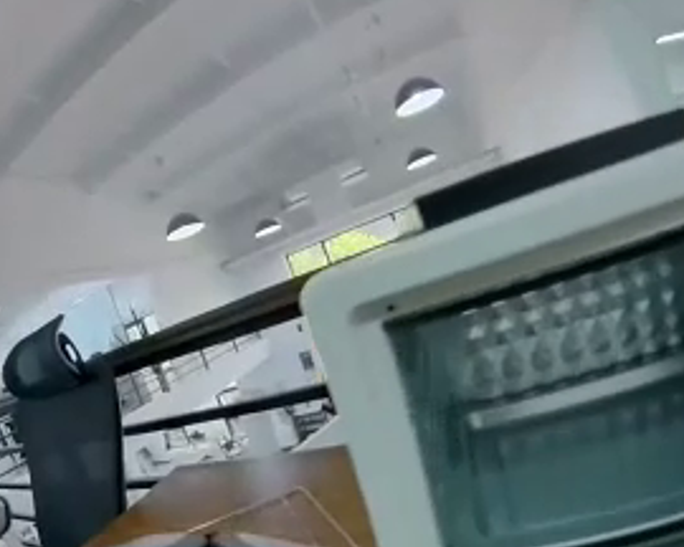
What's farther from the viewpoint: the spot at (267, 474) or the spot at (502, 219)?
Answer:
the spot at (267, 474)
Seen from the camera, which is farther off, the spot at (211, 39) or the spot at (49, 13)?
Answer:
the spot at (211, 39)
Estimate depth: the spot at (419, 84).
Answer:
approx. 3.82 meters
